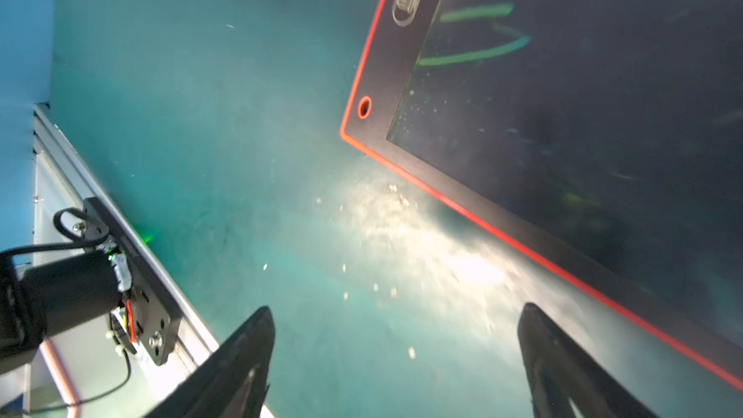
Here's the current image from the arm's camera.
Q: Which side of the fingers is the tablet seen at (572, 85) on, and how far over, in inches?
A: Right: 2.7 in.
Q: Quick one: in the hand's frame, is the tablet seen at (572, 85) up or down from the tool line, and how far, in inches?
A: Up: 2.5 in.
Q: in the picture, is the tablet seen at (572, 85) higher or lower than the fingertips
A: Higher.
